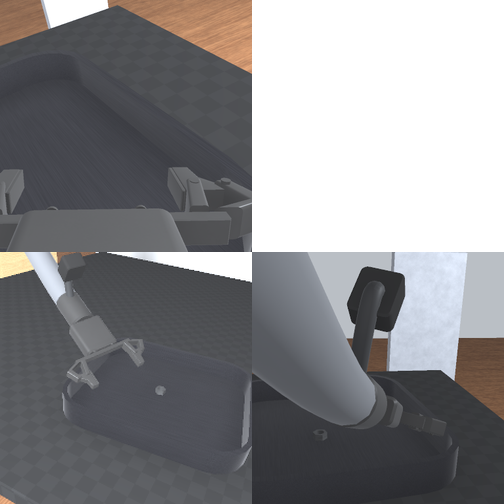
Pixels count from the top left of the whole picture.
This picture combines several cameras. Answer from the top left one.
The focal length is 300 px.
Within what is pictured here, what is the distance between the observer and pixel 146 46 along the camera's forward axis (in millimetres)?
395

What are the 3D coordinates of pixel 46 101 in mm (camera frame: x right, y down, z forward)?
(-87, -27, 319)

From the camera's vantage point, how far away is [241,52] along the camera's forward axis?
1.88 meters

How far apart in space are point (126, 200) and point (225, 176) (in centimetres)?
7.0

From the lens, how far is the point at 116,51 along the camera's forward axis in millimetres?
392

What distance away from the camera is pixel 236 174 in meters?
0.19

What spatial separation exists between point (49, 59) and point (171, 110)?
0.15 metres

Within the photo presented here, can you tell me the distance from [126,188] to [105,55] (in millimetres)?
214

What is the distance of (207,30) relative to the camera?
7.021ft

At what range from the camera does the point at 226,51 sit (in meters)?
1.91

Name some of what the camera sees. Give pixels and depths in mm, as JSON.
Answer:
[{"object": "tray", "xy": [46, 136], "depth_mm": 277}]

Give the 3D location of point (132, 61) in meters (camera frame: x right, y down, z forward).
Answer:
(0.007, -0.080, 0.370)

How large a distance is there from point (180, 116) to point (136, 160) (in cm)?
6.9

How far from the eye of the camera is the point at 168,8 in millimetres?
2502

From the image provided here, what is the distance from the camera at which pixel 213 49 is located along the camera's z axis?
194.1cm
